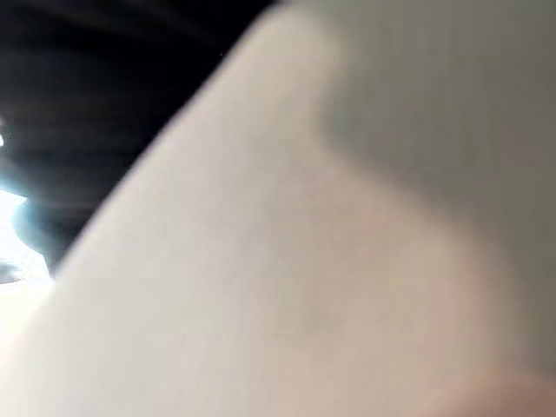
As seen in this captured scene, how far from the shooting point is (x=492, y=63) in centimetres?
8.0

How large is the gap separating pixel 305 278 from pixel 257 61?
0.073 m

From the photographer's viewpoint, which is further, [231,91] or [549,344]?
[231,91]

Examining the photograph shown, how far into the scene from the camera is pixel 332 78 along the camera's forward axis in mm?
80

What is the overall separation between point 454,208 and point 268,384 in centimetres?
8.5

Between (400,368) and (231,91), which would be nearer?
(400,368)

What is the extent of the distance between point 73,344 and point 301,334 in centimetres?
5.4

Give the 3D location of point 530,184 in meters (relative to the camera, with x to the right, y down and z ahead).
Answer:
(0.092, -0.012, 0.093)

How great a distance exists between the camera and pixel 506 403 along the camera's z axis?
0.062 m

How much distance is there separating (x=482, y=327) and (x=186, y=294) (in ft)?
0.270

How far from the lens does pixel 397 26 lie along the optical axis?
78 mm

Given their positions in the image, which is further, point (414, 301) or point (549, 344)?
point (414, 301)

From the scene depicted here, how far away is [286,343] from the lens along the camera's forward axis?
0.254ft

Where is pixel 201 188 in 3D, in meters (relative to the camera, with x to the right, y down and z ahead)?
(-0.023, -0.010, 0.088)

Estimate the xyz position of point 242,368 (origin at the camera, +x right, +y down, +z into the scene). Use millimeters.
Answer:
(-8, 45, 79)

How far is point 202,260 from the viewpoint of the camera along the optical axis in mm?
82

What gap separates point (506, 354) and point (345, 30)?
101mm

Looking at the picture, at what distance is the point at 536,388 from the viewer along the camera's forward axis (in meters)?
0.061

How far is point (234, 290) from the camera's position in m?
0.081

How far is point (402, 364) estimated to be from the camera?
0.069 meters

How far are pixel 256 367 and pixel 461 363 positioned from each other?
0.178 ft
